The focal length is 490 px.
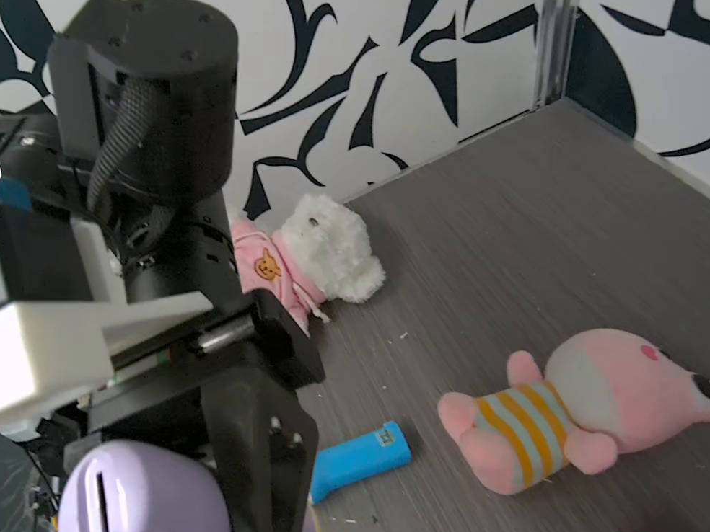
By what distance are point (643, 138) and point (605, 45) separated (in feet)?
0.400

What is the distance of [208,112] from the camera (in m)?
0.179

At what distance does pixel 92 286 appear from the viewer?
0.127 meters

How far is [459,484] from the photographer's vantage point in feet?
1.562

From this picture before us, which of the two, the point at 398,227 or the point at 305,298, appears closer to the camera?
the point at 305,298

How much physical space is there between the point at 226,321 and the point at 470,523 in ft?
1.221

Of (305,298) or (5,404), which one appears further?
(305,298)

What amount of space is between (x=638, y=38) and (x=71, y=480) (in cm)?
73.5

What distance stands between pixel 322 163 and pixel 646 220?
1.389 feet

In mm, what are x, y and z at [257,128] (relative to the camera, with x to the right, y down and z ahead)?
(-146, -185, 695)

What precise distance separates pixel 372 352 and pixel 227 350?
1.396ft

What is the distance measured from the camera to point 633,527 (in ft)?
1.443

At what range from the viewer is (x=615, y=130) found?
0.739 metres

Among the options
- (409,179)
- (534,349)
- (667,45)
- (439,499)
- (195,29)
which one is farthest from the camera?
(409,179)

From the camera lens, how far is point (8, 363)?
94 millimetres

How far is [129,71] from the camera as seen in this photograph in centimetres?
15.9

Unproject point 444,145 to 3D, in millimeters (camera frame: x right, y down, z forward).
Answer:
(139, -185, 858)

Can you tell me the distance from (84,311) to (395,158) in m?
0.747

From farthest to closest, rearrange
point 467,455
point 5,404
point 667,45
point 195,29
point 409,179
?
point 409,179, point 667,45, point 467,455, point 195,29, point 5,404

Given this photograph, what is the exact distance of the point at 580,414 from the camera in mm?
430

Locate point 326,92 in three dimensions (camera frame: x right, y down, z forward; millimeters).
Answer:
(-47, -231, 708)

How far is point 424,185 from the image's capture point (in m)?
0.742

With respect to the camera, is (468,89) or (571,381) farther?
(468,89)
